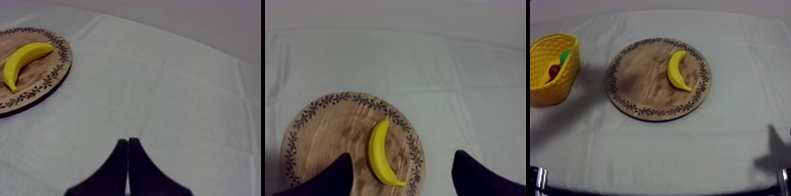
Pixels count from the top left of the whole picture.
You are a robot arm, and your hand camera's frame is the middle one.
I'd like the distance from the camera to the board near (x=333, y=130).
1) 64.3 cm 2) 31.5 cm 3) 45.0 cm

3)

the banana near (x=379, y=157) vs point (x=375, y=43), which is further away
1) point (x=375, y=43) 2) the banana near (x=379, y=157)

1)

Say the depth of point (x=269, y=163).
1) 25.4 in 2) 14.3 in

2)

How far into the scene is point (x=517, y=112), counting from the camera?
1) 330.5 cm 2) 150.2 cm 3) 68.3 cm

3)

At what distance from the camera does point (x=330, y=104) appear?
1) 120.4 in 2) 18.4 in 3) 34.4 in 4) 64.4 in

2)

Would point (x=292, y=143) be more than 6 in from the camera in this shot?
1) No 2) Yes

2)

